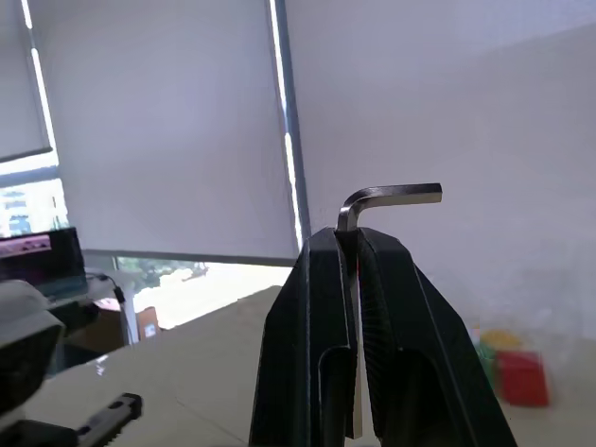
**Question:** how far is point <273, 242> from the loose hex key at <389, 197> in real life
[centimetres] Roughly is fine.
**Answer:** 85

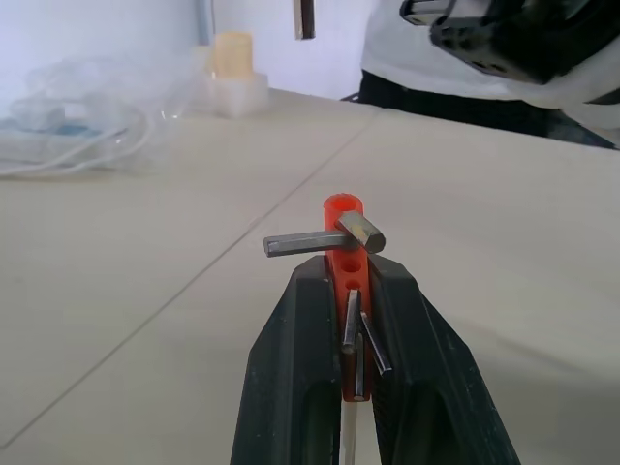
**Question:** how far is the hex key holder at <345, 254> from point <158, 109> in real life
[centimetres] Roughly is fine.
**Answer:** 50

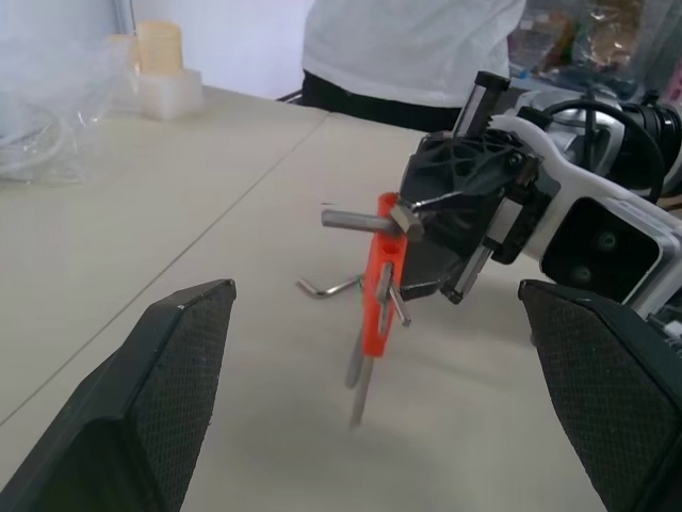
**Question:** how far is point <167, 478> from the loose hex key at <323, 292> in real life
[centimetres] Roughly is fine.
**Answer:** 26

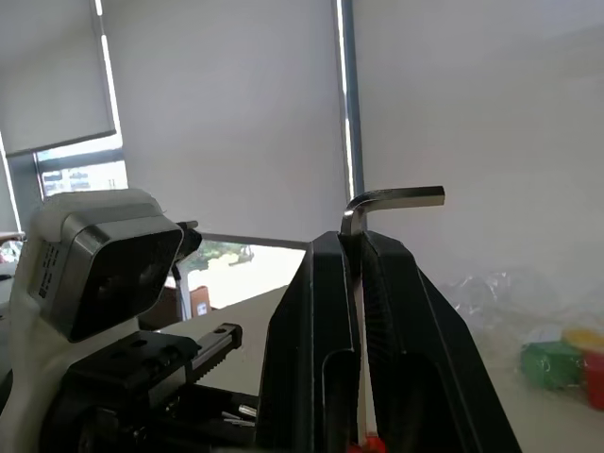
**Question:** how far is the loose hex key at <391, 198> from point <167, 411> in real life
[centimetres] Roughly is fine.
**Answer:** 11

